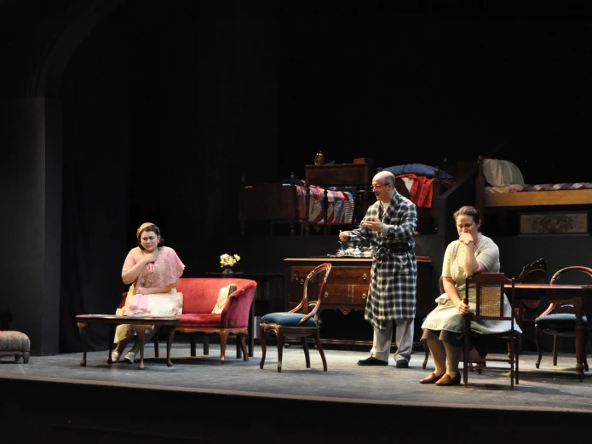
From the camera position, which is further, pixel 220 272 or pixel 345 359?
pixel 220 272

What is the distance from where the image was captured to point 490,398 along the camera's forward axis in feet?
19.6

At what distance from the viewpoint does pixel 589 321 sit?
7285mm

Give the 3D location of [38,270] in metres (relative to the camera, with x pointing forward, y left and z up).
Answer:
(8.81, 2.28, -0.43)

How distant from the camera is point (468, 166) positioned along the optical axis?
427 inches

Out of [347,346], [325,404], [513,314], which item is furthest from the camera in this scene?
[347,346]

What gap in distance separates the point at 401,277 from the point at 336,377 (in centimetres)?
116

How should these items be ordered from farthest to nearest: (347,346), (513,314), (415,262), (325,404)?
(347,346), (415,262), (513,314), (325,404)

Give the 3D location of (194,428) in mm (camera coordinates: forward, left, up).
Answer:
(5629, 574, -1167)

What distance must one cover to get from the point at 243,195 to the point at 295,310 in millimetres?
3745

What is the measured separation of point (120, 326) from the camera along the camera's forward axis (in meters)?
8.12

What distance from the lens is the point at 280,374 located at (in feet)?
24.2

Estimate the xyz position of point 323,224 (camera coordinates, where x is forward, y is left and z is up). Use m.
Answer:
(11.55, -0.32, -0.03)

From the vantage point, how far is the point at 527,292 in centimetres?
708

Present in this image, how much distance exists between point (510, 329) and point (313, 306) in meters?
2.49

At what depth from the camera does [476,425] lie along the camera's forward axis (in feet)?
16.4

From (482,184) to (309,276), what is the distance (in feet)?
11.0

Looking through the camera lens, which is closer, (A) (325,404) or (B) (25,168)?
(A) (325,404)

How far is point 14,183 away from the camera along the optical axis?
8.98 meters

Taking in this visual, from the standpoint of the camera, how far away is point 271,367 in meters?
7.90

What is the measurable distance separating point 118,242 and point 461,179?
3.59m

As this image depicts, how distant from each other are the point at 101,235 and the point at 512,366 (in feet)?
15.6
